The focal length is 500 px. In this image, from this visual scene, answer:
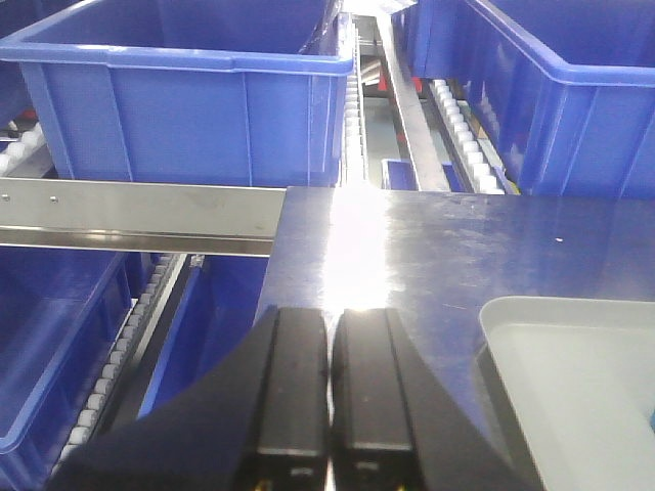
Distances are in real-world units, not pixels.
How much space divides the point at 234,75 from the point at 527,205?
1.060 feet

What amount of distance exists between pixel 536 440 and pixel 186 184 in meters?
0.44

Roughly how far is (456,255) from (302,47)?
2.091ft

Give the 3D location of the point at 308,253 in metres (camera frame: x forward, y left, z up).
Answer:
(0.426, 0.008, -0.026)

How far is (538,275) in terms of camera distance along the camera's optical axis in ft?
1.34

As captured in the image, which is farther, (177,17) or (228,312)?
(228,312)

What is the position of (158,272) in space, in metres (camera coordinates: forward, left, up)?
(1.278, 0.403, -0.128)

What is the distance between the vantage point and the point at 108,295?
1022mm

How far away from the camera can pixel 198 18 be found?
918 mm

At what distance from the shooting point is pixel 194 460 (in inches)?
2.49

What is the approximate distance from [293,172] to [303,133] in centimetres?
5.0

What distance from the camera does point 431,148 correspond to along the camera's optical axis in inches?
26.22

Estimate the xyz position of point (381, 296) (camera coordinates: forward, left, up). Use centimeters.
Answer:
(37.4, -4.7, -5.5)

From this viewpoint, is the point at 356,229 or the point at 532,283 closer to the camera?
the point at 532,283

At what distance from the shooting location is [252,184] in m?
0.57

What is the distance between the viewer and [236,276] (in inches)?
43.78

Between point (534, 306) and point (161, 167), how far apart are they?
0.41 m

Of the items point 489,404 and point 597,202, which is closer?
point 489,404

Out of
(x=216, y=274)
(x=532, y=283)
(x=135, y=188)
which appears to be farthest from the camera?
(x=216, y=274)

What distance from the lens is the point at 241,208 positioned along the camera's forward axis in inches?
22.90

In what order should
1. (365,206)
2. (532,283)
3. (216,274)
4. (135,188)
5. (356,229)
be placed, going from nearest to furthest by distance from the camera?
(532,283) → (356,229) → (365,206) → (135,188) → (216,274)

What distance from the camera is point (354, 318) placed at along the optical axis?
0.359 ft

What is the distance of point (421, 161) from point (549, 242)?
0.21 metres
